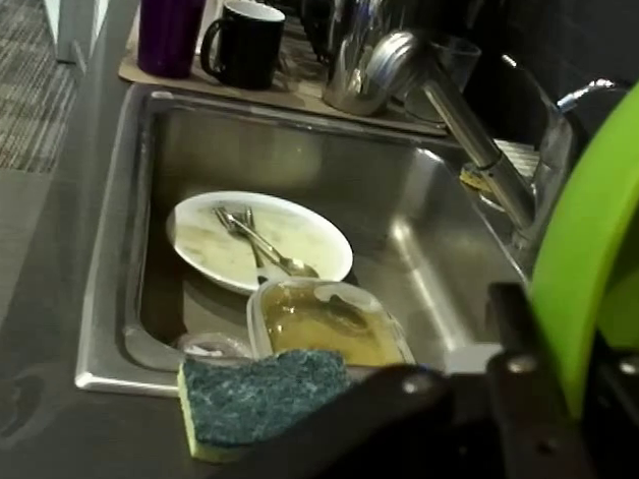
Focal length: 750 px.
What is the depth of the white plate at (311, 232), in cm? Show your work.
Physical span ≈ 21.3 cm
Edges: (172, 242), (348, 242)
Span in the image = 348 - 172 = 176 px
Depth = focal length × physical span / span in the image = 750 × 21.3 / 176 = 90.8 cm
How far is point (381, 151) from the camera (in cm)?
100.2
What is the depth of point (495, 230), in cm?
85.2
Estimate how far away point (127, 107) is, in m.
0.839
